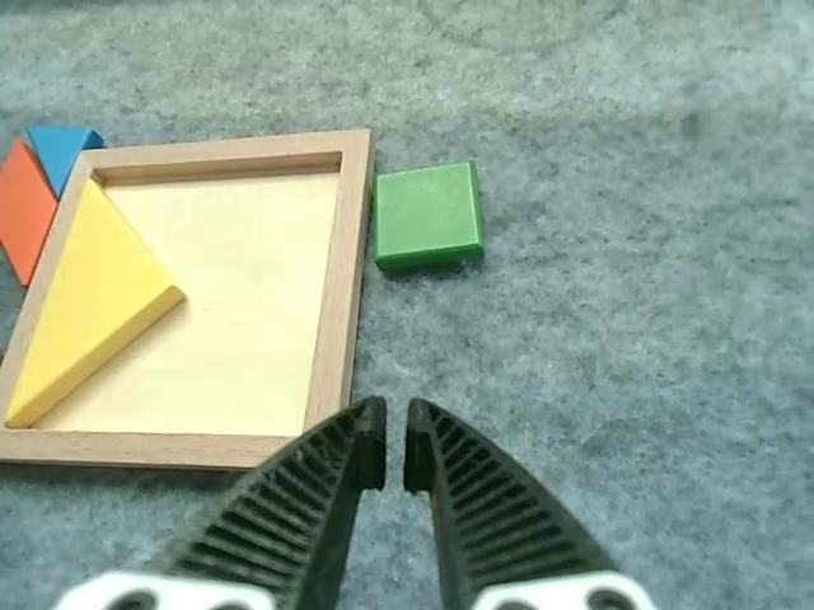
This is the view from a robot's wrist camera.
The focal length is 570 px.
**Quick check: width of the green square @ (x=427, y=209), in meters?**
0.034 m

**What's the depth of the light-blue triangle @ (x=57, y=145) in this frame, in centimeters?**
23.1 cm

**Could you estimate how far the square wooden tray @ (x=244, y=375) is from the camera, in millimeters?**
182 mm

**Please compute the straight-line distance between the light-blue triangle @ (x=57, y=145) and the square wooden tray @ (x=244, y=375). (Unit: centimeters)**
13.4 cm

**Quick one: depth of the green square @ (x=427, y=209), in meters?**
0.187 m

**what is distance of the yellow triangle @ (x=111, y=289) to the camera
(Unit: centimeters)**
19.5 cm

